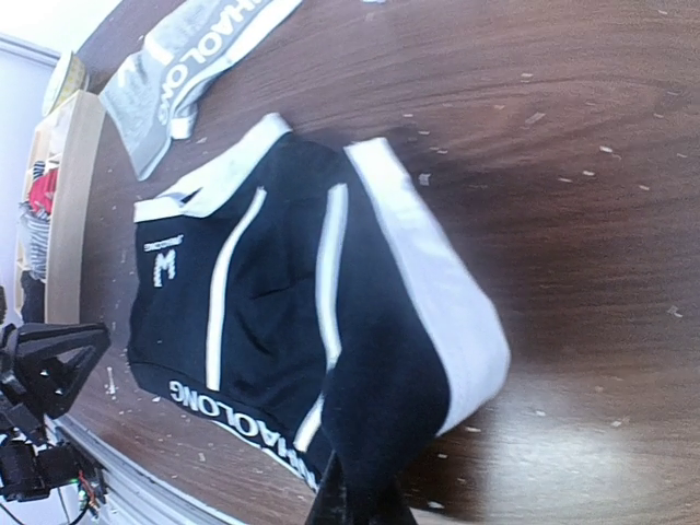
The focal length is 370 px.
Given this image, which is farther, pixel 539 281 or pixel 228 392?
pixel 228 392

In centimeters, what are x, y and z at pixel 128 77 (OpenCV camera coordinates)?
(-22.6, -18.3, 29.2)

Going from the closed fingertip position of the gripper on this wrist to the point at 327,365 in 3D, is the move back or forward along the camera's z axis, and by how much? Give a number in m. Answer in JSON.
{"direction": "forward", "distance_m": 0.102}

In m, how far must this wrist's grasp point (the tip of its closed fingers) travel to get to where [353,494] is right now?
0.025

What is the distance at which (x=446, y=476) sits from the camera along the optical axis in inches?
6.80

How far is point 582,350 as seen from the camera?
14.7 cm

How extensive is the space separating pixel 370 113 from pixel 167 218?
0.187m

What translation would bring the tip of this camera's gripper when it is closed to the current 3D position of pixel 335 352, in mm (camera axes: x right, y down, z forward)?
(-12, -7, 97)

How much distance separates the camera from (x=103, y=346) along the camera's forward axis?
251 millimetres

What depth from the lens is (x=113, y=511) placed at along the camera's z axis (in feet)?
1.182

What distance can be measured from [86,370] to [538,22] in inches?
15.82

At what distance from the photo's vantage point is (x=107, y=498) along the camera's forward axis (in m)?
0.366

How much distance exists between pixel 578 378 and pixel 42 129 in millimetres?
725

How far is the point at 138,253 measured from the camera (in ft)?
0.999

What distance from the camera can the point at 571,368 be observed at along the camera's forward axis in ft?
0.490

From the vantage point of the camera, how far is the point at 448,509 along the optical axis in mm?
170

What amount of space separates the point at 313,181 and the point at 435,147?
71 mm

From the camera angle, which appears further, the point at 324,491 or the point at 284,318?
the point at 284,318

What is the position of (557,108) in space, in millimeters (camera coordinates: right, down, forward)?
(101, -76, 157)

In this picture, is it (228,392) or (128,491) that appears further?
(128,491)

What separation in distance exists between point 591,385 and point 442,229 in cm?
10.8

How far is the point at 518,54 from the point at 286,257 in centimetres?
17.5

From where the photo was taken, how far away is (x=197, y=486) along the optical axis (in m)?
0.268

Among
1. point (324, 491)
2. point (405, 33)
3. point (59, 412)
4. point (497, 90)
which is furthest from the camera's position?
point (59, 412)

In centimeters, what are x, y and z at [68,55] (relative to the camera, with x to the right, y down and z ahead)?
(-46.2, -33.0, 40.9)

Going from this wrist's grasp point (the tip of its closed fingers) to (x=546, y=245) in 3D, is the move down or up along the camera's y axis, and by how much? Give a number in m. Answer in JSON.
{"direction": "up", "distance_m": 0.062}

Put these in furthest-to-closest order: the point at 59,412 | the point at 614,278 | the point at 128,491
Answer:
the point at 128,491 → the point at 59,412 → the point at 614,278
